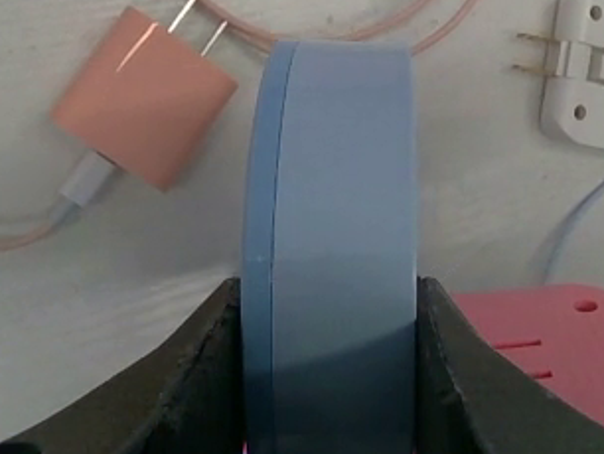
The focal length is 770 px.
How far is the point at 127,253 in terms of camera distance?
26.5 cm

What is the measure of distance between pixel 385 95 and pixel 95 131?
0.124 m

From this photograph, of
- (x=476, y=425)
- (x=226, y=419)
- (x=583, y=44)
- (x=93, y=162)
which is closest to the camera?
(x=476, y=425)

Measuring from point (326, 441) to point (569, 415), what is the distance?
51mm

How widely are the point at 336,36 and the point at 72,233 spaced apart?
4.43 inches

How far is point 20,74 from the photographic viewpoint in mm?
246

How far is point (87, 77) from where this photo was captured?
0.229 metres

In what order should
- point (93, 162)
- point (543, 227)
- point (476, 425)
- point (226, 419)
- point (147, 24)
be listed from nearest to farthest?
point (476, 425), point (226, 419), point (147, 24), point (93, 162), point (543, 227)

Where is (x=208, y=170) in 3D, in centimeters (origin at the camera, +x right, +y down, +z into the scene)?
(-3.2, -2.0, 26.8)

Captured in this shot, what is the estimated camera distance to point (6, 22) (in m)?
0.242

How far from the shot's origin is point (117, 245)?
263 mm

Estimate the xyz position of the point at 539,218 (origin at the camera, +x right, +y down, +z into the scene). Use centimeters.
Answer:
(9.9, -0.4, 31.2)

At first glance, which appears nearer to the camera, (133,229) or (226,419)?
(226,419)

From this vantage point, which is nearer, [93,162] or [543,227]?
[93,162]

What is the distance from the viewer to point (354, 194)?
0.122m

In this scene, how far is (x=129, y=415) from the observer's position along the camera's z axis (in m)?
0.087

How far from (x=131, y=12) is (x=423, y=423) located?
0.177m

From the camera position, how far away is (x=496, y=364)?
97 millimetres

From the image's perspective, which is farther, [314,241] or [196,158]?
[196,158]

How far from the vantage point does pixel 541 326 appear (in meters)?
0.184

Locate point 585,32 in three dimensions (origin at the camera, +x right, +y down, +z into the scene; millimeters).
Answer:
(111, -76, 287)

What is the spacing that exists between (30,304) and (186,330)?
0.524 ft

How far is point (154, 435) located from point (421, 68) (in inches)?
9.00
